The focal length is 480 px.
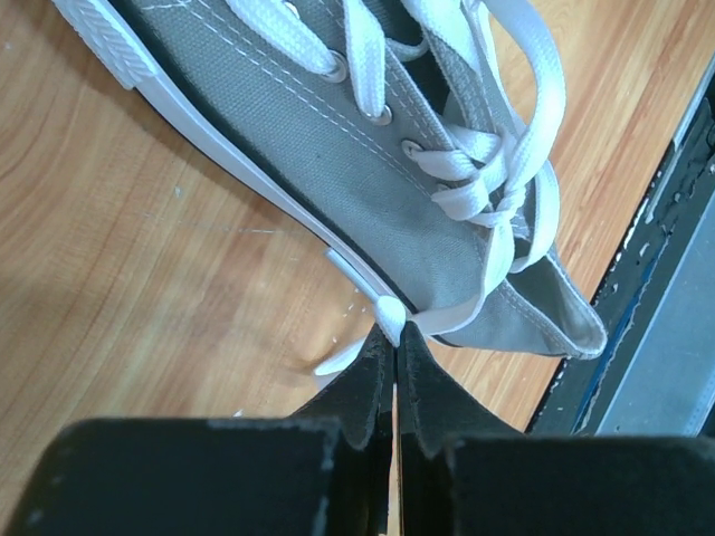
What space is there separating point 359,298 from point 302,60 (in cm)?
11.3

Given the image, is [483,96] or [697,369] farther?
[697,369]

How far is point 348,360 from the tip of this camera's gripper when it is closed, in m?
0.071

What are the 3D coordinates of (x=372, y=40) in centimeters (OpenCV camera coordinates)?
(0.4, -5.2, 11.1)

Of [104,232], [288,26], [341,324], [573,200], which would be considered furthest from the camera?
[573,200]

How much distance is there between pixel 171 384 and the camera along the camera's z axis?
0.561 feet

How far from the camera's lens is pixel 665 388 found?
0.521m

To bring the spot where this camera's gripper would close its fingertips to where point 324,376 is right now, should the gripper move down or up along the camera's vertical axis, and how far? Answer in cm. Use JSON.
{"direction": "down", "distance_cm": 2.8}

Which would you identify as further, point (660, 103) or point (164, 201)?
point (660, 103)

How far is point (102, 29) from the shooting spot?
0.364 ft

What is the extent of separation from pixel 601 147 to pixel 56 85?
0.912 ft

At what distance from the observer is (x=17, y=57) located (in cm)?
12.2

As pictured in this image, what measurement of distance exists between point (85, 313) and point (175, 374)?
0.037 meters

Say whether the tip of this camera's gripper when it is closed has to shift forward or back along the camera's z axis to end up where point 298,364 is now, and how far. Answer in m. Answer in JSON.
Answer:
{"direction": "forward", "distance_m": 0.052}

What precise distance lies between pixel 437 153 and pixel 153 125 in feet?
0.267

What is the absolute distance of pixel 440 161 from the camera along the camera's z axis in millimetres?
124

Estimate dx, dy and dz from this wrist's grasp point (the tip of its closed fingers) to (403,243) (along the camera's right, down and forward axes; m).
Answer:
(0.003, -0.027, 0.007)

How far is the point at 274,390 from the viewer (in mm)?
198

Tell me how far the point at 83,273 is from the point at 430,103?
109mm

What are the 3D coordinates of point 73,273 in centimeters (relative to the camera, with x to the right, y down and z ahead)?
(-8.0, 0.1, 14.3)

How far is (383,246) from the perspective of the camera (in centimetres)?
15.8

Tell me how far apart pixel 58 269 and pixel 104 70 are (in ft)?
0.181

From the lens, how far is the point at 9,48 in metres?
0.120

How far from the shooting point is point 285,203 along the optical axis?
0.501 feet

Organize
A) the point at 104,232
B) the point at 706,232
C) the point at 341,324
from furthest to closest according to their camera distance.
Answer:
1. the point at 706,232
2. the point at 341,324
3. the point at 104,232

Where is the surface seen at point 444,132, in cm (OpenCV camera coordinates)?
(2.2, -3.4, 12.2)

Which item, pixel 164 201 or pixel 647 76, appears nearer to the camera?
pixel 164 201
